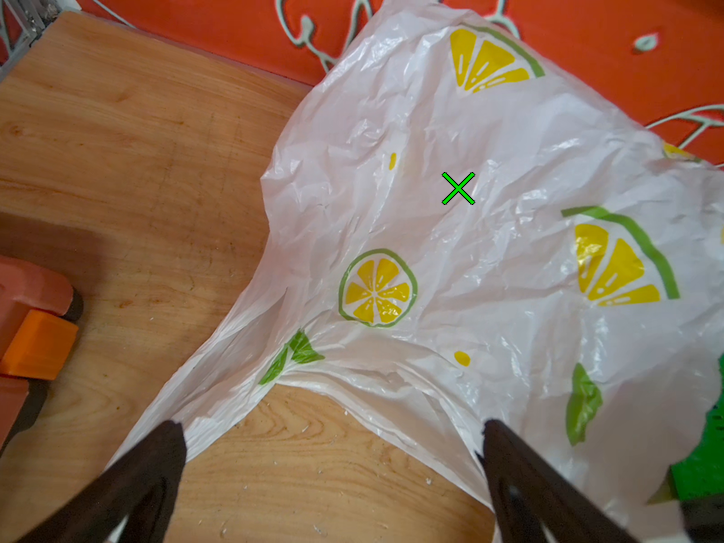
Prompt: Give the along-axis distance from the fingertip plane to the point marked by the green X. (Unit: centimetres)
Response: 13.1

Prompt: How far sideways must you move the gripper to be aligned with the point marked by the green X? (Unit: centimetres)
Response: 8.0 to the right

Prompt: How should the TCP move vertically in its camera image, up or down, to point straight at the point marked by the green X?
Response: up

